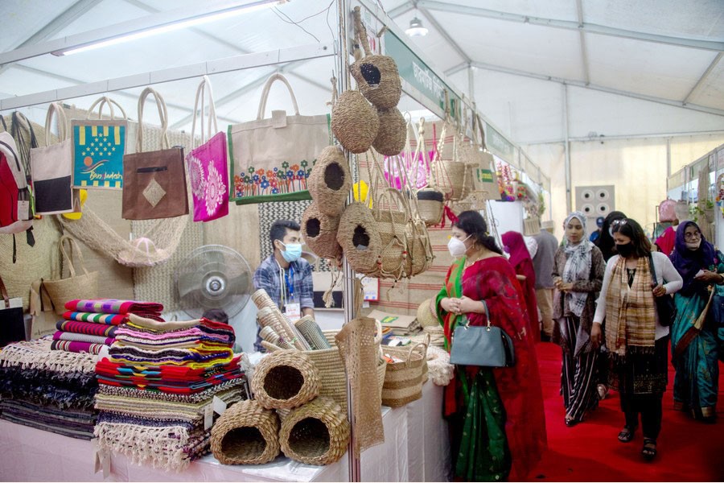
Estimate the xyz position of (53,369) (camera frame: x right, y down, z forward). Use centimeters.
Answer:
(-129, 53, 205)

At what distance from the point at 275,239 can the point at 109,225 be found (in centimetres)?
148

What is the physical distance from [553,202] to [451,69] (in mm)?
3980

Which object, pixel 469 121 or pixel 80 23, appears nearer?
pixel 469 121

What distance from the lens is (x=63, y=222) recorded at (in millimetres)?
3498

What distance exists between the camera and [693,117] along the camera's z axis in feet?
33.8

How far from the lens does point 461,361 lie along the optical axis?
2.70 metres

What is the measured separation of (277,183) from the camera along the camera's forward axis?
1797mm

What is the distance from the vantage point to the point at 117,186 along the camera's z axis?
219 centimetres

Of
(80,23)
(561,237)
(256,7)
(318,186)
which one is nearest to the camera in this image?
(318,186)

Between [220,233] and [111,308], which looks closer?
[111,308]

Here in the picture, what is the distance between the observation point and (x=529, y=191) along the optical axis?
23.0 feet

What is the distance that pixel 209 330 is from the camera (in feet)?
5.93

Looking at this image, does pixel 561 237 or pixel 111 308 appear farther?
pixel 561 237

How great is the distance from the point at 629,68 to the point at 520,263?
565 centimetres

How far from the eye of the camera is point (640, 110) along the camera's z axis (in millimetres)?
10719

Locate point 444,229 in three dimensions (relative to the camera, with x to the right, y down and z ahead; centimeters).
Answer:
(70, -10, 416)

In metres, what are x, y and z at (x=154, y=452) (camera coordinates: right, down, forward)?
(-0.70, 0.71, 1.65)

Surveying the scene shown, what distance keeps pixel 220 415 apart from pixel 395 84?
1.32 meters

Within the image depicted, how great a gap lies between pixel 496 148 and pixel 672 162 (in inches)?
308

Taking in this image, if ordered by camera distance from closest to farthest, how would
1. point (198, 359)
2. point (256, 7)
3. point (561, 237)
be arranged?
1. point (198, 359)
2. point (256, 7)
3. point (561, 237)

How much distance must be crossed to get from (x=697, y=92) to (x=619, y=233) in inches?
309

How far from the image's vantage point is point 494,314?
270 centimetres
